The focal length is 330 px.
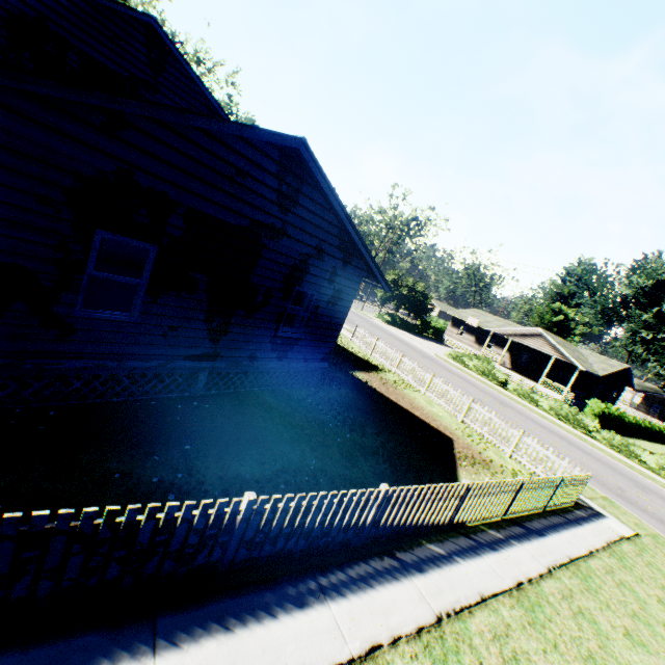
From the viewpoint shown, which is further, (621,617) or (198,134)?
(621,617)

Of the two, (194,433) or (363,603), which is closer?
(363,603)

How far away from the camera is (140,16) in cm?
1187

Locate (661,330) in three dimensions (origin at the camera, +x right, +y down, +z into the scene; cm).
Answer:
(2188, -10, 2212)

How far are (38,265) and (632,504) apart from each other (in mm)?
21381

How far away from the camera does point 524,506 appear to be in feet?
30.8

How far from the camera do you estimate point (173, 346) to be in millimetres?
7590

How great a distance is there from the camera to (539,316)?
5347 cm

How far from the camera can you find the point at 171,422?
286 inches

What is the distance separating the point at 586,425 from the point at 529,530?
20.9 meters

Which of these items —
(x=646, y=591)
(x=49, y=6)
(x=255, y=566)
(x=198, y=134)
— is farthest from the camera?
(x=49, y=6)

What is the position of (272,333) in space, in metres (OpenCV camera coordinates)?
(-1.76, 0.02, 9.78)

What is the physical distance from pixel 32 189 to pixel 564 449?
934 inches

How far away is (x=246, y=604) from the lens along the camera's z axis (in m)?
4.25

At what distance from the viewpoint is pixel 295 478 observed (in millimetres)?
7121

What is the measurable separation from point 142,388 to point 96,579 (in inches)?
198

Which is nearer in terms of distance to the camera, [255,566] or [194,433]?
[255,566]

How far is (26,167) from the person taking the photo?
15.5 ft

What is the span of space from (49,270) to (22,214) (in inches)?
34.9

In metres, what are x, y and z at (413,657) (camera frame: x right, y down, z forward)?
(1.07, 4.33, 4.43)

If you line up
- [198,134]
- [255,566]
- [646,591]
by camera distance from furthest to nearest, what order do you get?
[646,591] → [198,134] → [255,566]

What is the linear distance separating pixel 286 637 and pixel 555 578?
646 cm

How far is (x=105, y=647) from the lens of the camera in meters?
3.34
